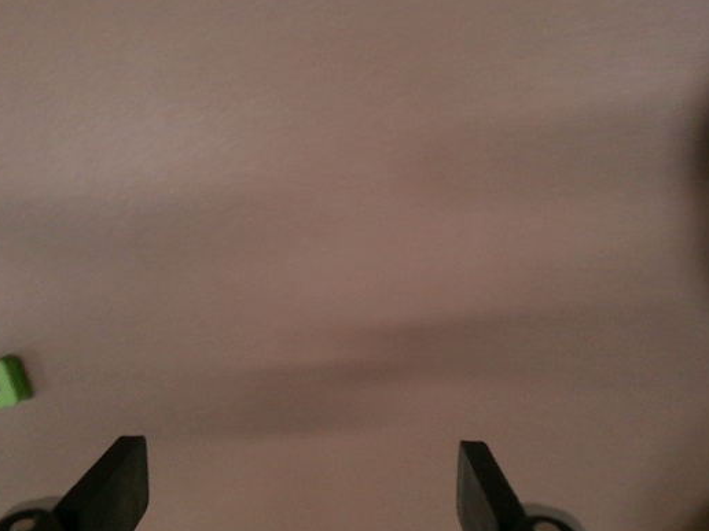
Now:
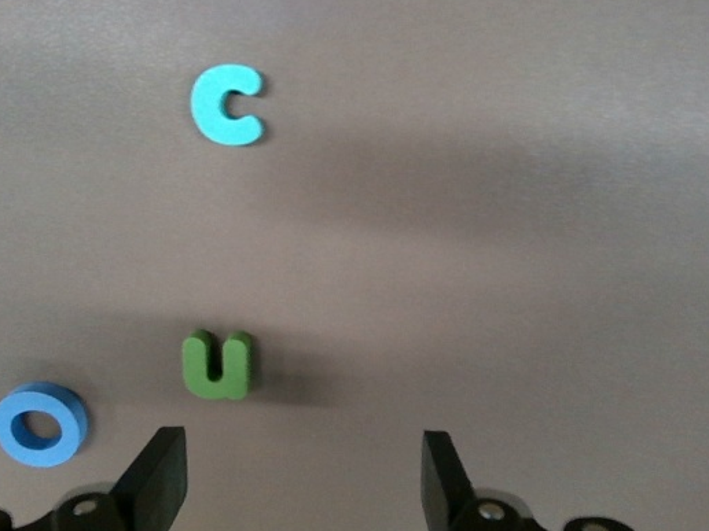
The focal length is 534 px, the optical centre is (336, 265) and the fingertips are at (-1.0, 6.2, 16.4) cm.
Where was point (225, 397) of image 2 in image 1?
[4, 405]
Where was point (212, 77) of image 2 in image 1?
out of view
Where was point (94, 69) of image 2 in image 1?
out of view
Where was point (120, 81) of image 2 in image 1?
out of view
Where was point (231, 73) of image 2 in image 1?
out of view
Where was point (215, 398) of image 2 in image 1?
out of view
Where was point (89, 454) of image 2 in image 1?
out of view
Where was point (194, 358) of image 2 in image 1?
out of view
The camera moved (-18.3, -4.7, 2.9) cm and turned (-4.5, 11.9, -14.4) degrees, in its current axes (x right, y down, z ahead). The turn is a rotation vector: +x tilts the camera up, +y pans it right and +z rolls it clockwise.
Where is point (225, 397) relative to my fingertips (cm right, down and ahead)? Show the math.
Match in image 1: (4, 405)
Lens distortion: small
With the camera's turn undone = (4, 405) rotated by (4.5, -11.9, 14.4) degrees = (-194, 266)
Parallax in x = -194 - 225 = -419 px
Pixels from centre = -194 - 336 = -530 px
Depth = (focal length * move right - pixels from centre * move ahead) / parallax = (534 * (-18.3) - (-530) * 2.9) / (-419) = (-9772.2 - (-1537)) / (-419) = -8235.2 / (-419) = 19.7 cm
Right of the camera = (x - centre x) * depth / focal length = (225 - 336) * 19.7 / 534 = -4.1 cm
Down from the camera = (y - centre y) * depth / focal length = (397 - 265) * 19.7 / 534 = 4.9 cm
From the fingertips = (right, down, depth) - fingertips = (-4.1, 4.9, 19.7) - (-1.0, 6.2, 16.4) = (-3.1, -1.3, 3.3) cm
If I closed now, would that point be between the fingertips? no
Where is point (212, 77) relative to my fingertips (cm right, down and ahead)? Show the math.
Match in image 1: out of view, so can't triangulate
Depth by eye: about 16.4 cm
Right of the camera = (x - centre x) * depth / focal length = (212 - 336) * 16.4 / 534 = -3.8 cm
Down from the camera = (y - centre y) * depth / focal length = (77 - 265) * 16.4 / 534 = -5.8 cm
From the fingertips = (right, down, depth) - fingertips = (-3.8, -5.8, 16.4) - (-1.0, 6.2, 16.4) = (-2.8, -12.0, 0.0) cm
If I closed now, would that point be between the fingertips? no
